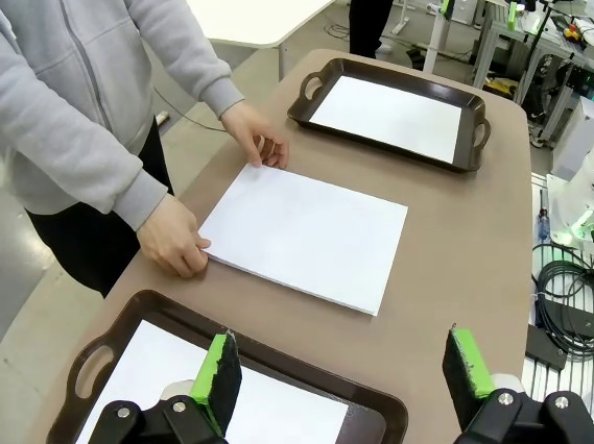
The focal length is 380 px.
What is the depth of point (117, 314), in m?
0.469
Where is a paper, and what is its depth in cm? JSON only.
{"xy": [321, 239], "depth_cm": 57.7}
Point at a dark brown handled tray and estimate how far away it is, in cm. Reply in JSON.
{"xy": [474, 127], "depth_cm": 77.7}
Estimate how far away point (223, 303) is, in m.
0.498
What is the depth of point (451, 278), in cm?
54.9
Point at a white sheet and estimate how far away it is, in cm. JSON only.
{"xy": [284, 424], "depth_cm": 40.1}
